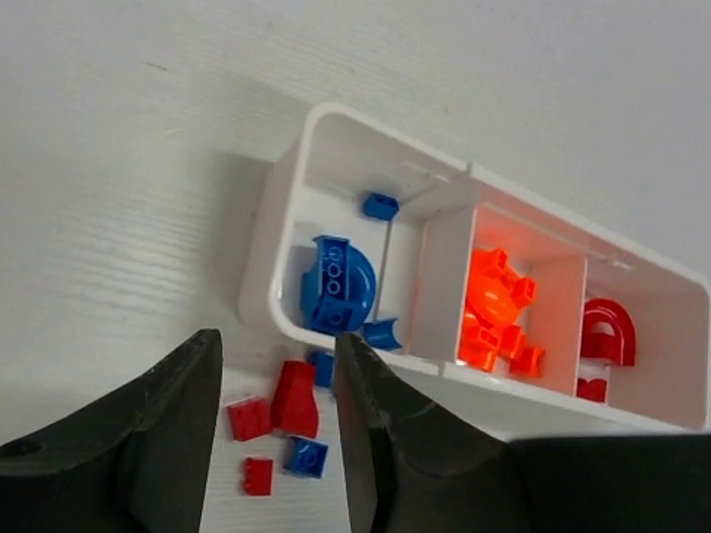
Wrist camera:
If the image were displayed upside down on a monitor, which of the red arch or the small blue brick at (306, 463) would a viewer see further down the screen?
the red arch
Knock the red arch into the small blue brick at (306, 463): which way does the small blue brick at (306, 463) go on camera, right or left?
left
If the image were cropped to keep only x < width / 2, would the red arch be cut out?
yes
After rotating the image 180 degrees, would the small blue brick at (306, 463) be shown lower than the red arch?
no
